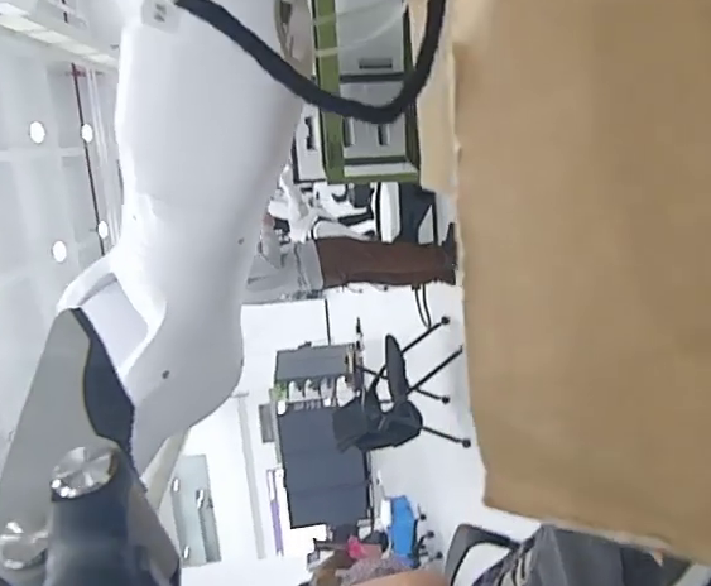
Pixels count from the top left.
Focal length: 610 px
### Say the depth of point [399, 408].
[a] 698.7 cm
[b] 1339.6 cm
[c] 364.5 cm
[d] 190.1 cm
[c]

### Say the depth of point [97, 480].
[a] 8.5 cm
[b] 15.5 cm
[a]

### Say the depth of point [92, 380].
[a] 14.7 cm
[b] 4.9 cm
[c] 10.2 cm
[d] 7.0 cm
[c]

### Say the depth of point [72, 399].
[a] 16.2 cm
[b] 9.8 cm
[b]

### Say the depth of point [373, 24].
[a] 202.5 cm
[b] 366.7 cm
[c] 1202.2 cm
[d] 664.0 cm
[a]

